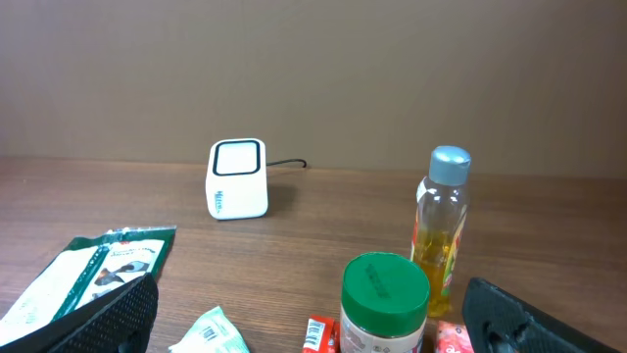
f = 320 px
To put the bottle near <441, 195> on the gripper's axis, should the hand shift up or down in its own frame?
down
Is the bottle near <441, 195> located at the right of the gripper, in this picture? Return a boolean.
True
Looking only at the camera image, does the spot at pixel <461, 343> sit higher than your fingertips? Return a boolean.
False
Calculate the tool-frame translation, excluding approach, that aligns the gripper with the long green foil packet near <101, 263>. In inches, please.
9.7 left; 6.9 down
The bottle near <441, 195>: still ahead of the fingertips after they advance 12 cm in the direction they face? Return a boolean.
True
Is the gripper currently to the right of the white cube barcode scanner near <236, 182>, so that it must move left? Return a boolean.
True
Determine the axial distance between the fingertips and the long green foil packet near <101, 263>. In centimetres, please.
21.8
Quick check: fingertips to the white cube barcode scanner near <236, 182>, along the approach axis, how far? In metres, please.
0.333
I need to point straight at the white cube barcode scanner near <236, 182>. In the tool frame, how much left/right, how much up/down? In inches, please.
4.2 left; 4.9 down
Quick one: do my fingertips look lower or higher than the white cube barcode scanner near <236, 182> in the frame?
Lower
